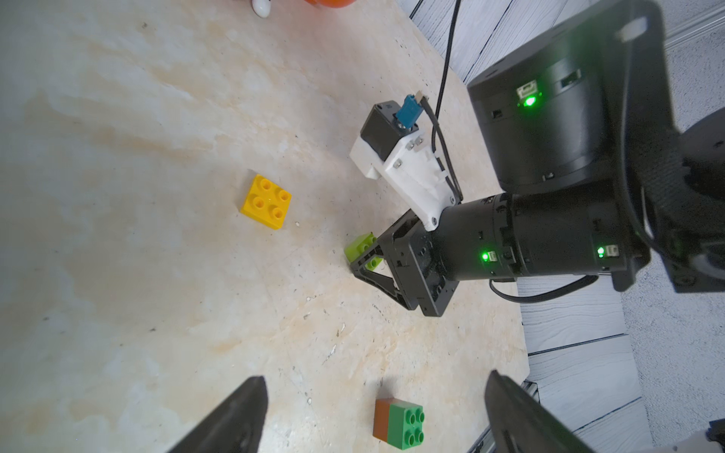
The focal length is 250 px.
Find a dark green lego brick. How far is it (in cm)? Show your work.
Pixel: (406, 419)
Opposite edges: (388, 423), (422, 426)
Apparent size = sqrt((422 - 388)^2 + (426 - 423)^2) = 34 px
Real size ≈ 3.4 cm
Depth = focal length * real size / apparent size = 250 * 3.4 / 34 = 25.0 cm
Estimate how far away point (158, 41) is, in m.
0.173
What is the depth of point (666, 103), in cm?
8.7
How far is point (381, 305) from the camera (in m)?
0.296
